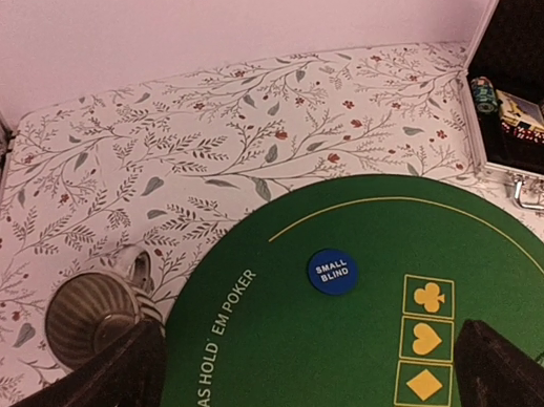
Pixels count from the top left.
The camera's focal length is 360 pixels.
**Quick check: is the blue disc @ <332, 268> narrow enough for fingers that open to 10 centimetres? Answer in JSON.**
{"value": true}

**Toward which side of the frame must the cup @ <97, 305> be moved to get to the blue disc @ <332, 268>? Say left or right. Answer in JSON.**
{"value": "right"}

